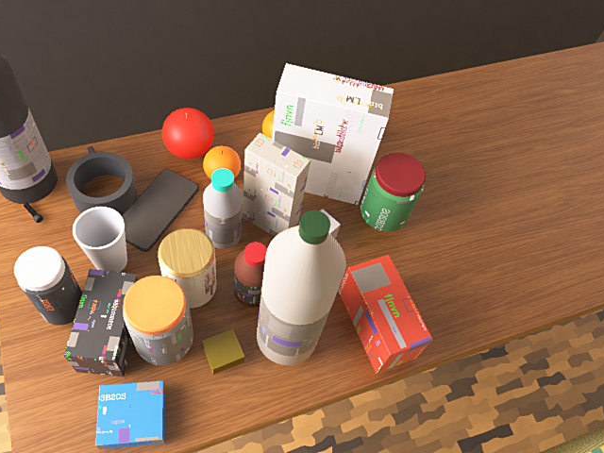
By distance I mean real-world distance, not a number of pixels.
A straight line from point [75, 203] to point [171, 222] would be 0.145 metres long.
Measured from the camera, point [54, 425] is 0.721 metres away.
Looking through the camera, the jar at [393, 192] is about 0.833 metres away.
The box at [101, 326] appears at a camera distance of 0.721 metres.
